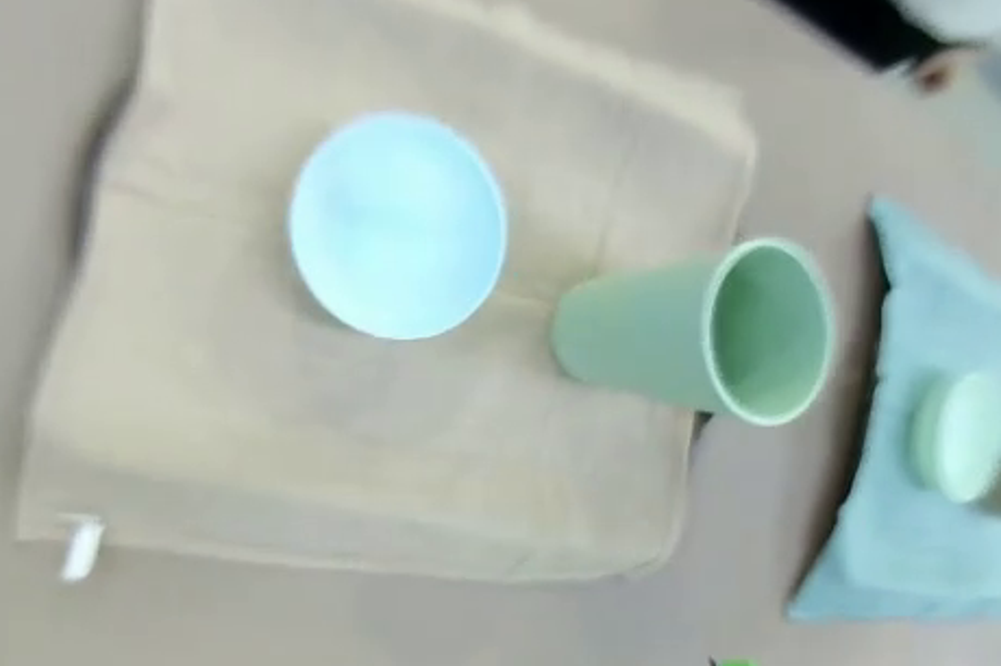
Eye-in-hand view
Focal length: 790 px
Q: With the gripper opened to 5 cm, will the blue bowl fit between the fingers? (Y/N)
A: N
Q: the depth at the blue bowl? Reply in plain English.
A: Depth: 41.2 cm.
